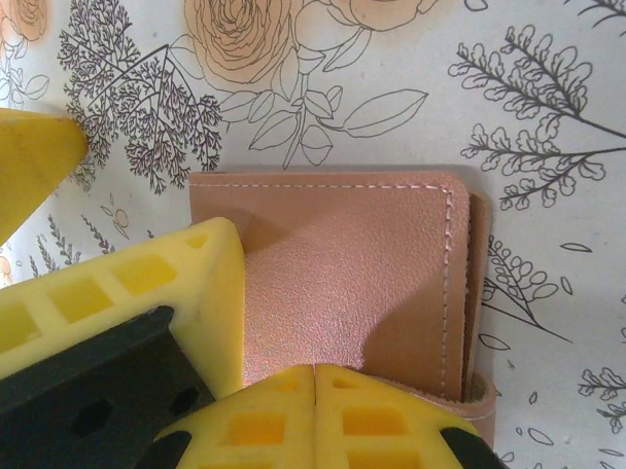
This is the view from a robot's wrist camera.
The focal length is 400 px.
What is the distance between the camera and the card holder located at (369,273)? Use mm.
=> 93 millimetres
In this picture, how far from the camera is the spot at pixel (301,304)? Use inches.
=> 4.1 inches
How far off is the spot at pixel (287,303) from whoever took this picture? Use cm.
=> 10.6 centimetres
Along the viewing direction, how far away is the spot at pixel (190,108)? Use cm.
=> 12.1 centimetres
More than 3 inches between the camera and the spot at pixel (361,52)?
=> yes
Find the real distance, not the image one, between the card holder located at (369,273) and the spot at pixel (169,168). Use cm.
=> 7.9 centimetres
